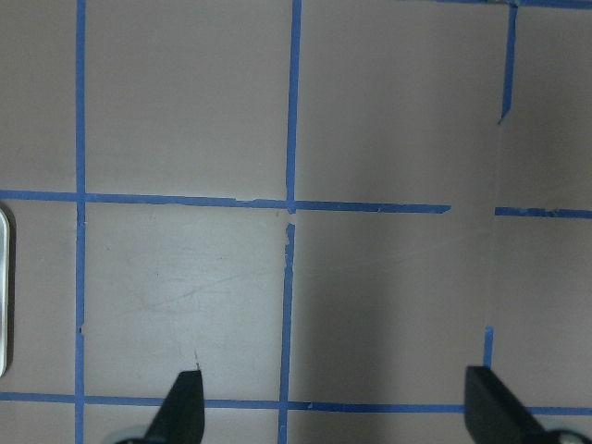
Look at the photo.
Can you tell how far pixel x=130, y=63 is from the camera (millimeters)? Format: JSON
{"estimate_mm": 479}
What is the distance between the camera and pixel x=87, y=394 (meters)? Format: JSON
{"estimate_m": 0.51}
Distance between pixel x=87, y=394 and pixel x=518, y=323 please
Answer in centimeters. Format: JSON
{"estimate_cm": 52}
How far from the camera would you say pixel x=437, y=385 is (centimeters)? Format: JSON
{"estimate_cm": 51}
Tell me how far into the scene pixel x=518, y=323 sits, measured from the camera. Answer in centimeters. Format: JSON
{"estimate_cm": 51}
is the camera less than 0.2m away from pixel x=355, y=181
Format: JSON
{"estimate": false}
